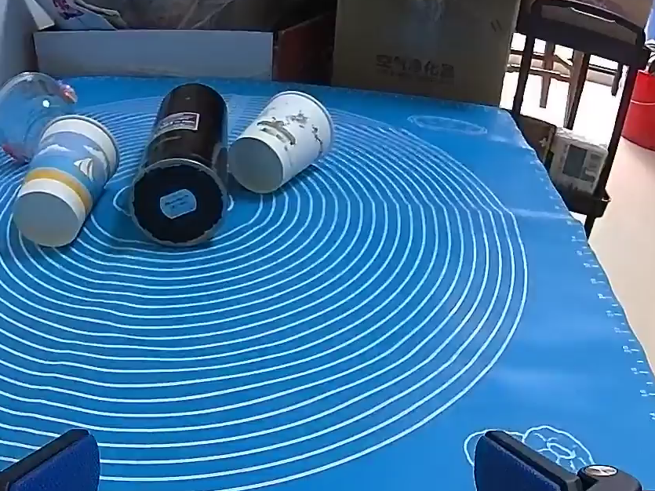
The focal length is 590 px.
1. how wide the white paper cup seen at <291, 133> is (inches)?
About 2.2 in
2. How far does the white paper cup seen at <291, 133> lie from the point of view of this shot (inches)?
About 17.9 in
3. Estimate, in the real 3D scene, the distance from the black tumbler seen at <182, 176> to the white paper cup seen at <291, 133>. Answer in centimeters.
About 11.8 cm
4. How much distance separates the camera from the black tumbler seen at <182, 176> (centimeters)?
About 37.4 cm
